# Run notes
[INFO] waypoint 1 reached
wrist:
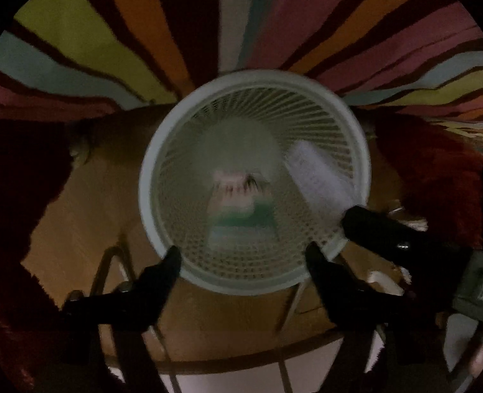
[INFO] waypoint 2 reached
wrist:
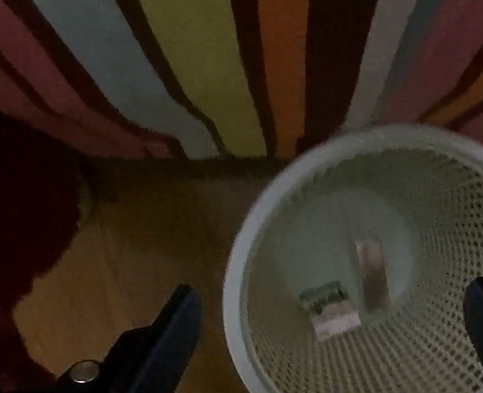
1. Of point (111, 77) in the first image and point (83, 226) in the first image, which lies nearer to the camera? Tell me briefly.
It's point (111, 77) in the first image.
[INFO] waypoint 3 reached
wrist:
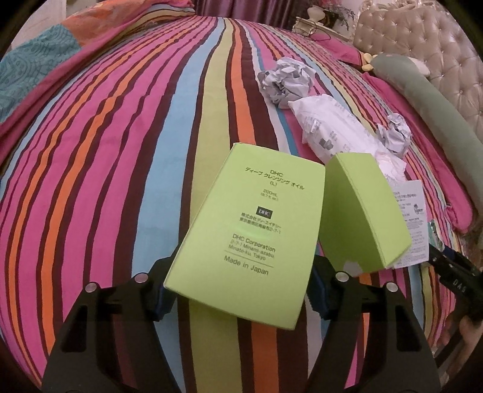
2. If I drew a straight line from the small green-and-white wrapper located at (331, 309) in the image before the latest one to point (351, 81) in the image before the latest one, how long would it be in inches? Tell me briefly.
About 12.5 inches, straight-line.
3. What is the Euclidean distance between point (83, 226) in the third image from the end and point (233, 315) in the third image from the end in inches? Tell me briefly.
About 20.8 inches apart.
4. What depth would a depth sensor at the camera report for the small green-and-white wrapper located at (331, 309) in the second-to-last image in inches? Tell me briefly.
That's 17.0 inches.
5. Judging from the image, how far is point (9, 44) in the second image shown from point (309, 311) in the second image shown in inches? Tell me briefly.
~15.8 inches
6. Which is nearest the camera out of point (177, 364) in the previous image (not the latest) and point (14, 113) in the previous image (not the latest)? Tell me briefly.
Point (177, 364) in the previous image (not the latest) is nearer the lens.
